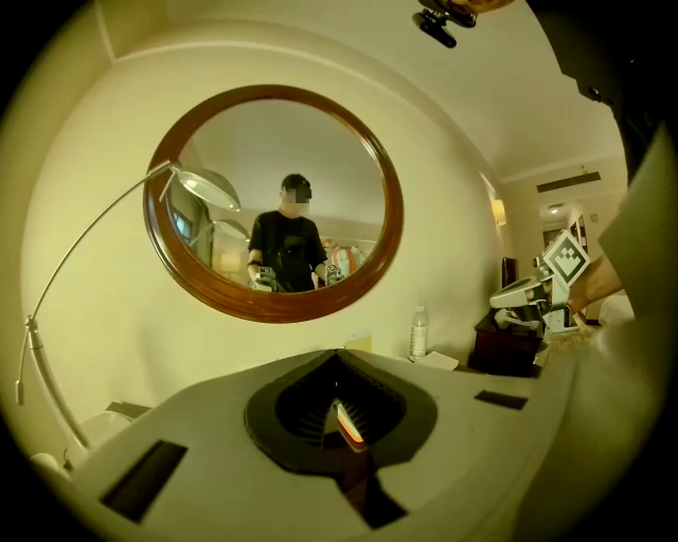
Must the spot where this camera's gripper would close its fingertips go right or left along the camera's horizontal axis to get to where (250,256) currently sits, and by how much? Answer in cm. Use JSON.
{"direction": "left", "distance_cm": 20.3}

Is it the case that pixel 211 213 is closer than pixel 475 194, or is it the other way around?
pixel 211 213

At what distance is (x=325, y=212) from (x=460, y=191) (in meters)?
1.126

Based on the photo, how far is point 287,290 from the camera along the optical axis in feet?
1.225

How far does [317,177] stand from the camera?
43.8 centimetres

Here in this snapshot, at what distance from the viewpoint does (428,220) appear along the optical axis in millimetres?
667

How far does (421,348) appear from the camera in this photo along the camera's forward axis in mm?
532

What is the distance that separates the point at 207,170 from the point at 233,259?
20.6 centimetres

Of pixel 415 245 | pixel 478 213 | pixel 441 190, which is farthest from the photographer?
pixel 478 213

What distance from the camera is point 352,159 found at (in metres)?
0.499

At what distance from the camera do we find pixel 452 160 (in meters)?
0.941

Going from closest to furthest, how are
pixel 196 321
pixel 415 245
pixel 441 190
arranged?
pixel 196 321 < pixel 415 245 < pixel 441 190

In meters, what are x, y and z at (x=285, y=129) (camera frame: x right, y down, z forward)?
(-0.153, -0.444, 0.405)

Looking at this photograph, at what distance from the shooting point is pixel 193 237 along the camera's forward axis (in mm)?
294

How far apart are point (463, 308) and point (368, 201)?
0.881m

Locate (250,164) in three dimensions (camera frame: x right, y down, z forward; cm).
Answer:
(-22.5, -28.3, 36.2)

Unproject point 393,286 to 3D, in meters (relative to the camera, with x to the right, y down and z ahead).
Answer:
(0.211, 0.063, 0.540)

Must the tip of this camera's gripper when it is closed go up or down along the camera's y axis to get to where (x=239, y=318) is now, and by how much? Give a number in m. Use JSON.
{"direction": "down", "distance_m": 0.057}

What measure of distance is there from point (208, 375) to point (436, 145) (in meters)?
1.624

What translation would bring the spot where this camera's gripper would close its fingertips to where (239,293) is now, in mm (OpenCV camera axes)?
(-212, 2, 209)

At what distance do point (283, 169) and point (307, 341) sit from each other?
47.8 cm

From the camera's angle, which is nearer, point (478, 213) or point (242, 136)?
point (242, 136)

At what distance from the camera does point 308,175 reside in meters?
0.428

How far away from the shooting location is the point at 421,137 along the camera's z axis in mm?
750

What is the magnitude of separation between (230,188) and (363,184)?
429mm

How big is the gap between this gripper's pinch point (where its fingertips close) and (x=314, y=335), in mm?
331

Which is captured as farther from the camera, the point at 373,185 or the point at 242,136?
the point at 373,185
